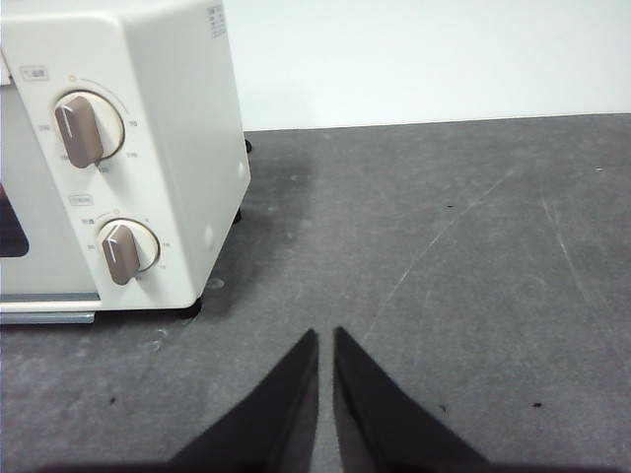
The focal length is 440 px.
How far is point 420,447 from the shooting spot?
2.68 inches

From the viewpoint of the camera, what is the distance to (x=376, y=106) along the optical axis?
2.282ft

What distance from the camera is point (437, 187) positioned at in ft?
1.652

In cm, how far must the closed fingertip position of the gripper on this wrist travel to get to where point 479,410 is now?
16.9

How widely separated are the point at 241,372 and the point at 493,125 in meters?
0.562

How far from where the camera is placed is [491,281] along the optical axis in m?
0.350

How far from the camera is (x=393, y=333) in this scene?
1.006 feet

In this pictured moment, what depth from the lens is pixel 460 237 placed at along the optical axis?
1.339 ft

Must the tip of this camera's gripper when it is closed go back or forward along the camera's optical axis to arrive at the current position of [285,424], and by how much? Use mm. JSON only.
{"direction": "back", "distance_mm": 48}

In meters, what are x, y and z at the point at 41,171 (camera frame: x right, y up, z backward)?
(-0.159, 0.036, -0.252)

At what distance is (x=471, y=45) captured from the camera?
64.3 centimetres

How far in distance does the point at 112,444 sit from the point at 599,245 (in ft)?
1.296

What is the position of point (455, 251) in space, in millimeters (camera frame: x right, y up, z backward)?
(115, -15, -389)

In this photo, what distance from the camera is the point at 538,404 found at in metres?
0.252

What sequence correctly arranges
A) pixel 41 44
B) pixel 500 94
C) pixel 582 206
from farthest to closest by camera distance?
pixel 500 94 > pixel 582 206 > pixel 41 44

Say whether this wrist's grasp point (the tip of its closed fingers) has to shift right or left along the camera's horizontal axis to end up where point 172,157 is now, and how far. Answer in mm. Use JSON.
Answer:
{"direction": "left", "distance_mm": 89}

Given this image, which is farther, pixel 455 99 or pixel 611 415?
pixel 455 99

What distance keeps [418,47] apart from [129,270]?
54.5 centimetres

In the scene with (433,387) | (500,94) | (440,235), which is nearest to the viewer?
(433,387)

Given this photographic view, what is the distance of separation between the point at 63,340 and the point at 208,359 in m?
0.111

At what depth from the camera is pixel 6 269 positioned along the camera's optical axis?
0.956ft

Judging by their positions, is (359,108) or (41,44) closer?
(41,44)

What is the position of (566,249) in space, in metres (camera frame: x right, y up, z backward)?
(0.208, -0.013, -0.383)

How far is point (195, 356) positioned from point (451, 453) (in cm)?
25.8

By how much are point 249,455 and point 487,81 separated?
706 mm

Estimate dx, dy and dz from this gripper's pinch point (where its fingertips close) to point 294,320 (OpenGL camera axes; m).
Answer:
(-0.022, -0.033, -0.200)

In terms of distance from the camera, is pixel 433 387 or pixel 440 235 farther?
pixel 440 235
